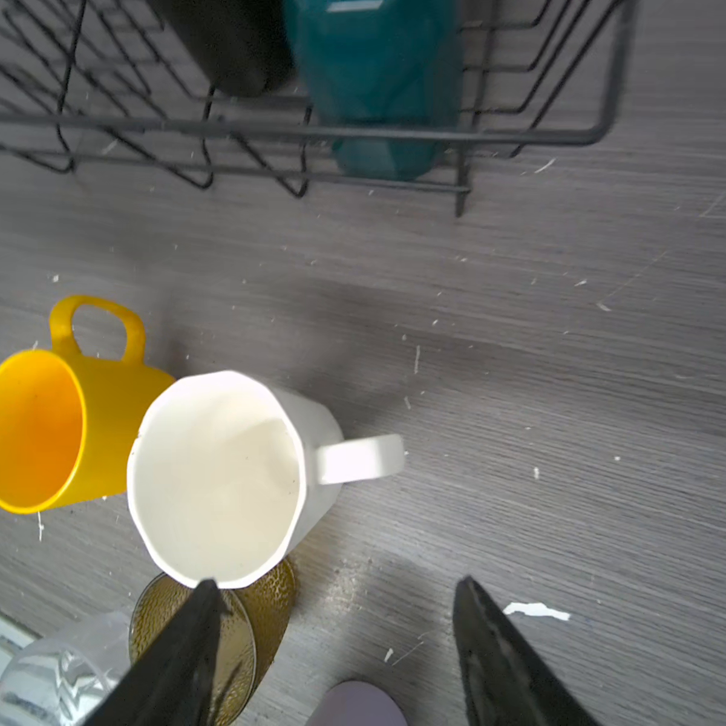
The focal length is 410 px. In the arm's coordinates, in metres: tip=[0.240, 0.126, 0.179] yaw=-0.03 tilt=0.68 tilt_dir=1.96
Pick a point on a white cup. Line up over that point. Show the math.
White cup: pixel (226, 449)
Spot straight below the gripper: (419, 492)
Gap right in the image ≈ -0.101 m
Gap up in the image ≈ 0.026 m
Image right, in the arm's axes = (cos(yaw), sin(yaw)) = (cos(-0.03), sin(-0.03)) = (1.000, -0.030)
Image up, in the arm's axes = (-sin(yaw), cos(yaw)) = (0.030, 1.000)
Move = gap right × image right + gap up × image up = -0.101 × (1.000, -0.030) + 0.026 × (0.030, 1.000) = (-0.100, 0.029) m
Goal = tip + move = (0.240, 0.126) + (-0.100, 0.029) = (0.140, 0.155) m
Distance to move = √((-0.100)² + 0.029²) = 0.104 m
Lined up already (within 0.02 m)? 0.104 ≥ 0.02, so no
